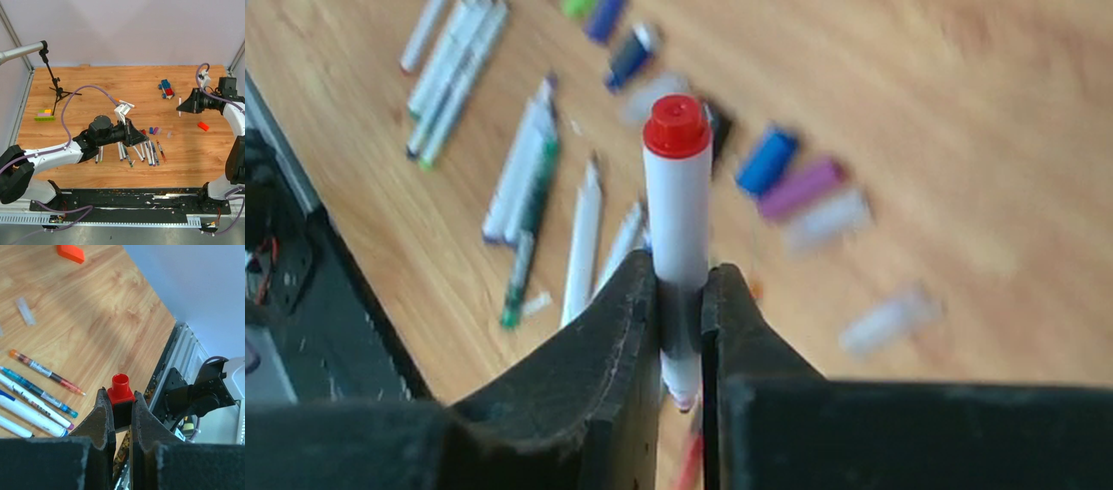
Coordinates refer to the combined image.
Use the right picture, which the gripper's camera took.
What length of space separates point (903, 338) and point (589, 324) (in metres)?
0.213

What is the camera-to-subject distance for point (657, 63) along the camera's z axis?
0.382 metres

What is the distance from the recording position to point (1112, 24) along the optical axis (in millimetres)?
243

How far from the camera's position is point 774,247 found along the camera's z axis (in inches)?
13.10

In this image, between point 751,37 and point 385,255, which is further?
point 385,255

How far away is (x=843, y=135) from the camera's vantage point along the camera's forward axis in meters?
0.311

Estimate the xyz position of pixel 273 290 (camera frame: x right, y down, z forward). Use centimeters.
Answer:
(-34.6, 3.8, 65.0)

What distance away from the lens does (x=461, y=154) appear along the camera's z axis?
1.617 feet

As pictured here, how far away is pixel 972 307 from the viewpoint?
0.275 metres

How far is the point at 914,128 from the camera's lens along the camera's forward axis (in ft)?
0.953

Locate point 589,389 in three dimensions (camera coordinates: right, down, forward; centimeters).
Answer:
(-1.0, 1.6, 8.5)

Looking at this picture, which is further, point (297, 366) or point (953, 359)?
point (297, 366)

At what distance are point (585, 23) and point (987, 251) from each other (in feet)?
0.850

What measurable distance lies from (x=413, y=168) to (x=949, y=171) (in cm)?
38.5

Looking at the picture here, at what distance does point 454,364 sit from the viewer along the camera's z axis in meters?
0.489

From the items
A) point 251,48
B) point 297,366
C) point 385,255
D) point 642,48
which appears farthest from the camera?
point 251,48

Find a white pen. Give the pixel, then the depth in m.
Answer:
(680, 206), 0.112 m

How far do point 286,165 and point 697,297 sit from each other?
2.093 feet
